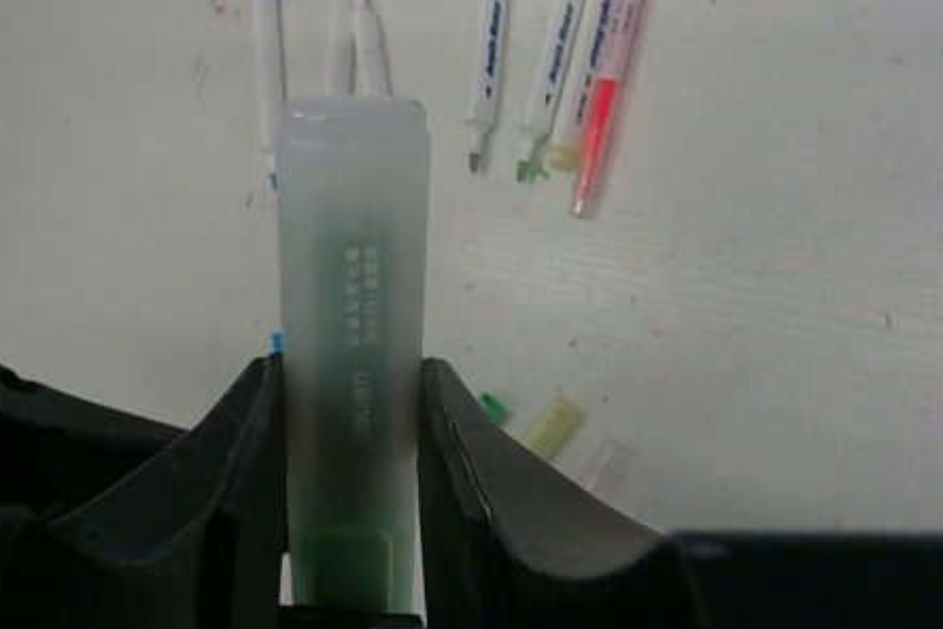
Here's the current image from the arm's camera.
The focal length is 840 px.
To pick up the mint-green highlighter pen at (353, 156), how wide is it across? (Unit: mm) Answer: ~21 mm.
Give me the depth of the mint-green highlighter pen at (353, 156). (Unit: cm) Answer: ~12.0 cm.
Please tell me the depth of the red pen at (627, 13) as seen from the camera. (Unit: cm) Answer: ~31.7 cm.
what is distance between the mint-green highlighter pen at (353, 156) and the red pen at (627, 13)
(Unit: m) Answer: ~0.235 m.
